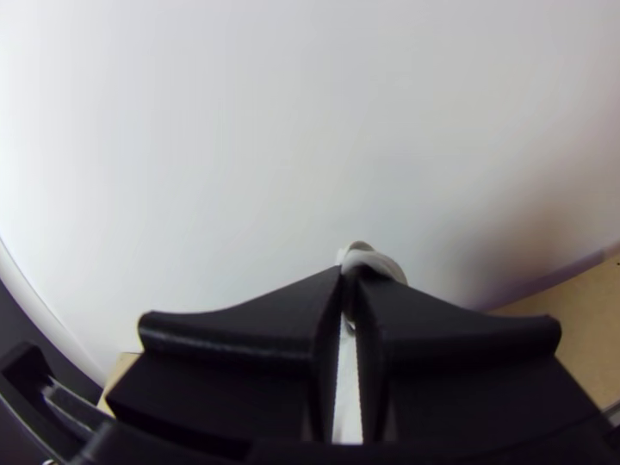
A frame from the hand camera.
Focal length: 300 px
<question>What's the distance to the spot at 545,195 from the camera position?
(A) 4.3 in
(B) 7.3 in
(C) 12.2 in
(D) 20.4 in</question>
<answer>C</answer>
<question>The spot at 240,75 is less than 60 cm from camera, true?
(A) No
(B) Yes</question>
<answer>B</answer>
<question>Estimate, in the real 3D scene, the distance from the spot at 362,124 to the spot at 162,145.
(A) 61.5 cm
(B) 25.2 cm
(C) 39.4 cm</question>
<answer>B</answer>
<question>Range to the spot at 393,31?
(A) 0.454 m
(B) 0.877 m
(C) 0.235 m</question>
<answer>C</answer>
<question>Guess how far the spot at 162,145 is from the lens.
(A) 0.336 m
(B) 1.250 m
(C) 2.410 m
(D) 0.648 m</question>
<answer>A</answer>
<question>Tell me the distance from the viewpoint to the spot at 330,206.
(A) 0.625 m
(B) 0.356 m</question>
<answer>B</answer>
